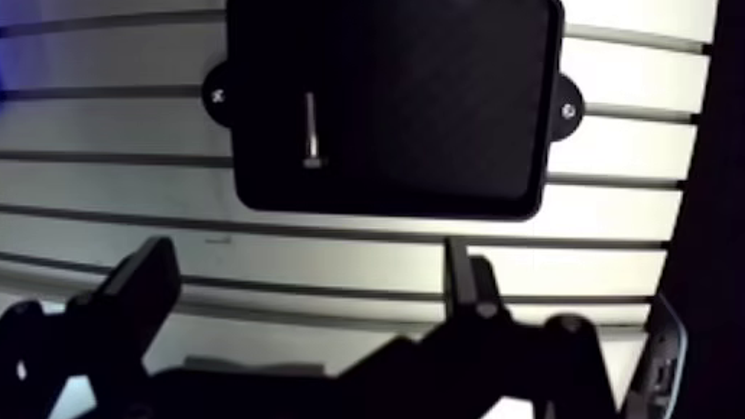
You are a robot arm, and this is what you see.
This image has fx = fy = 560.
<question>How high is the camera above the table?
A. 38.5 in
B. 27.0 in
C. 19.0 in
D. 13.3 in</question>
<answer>D</answer>
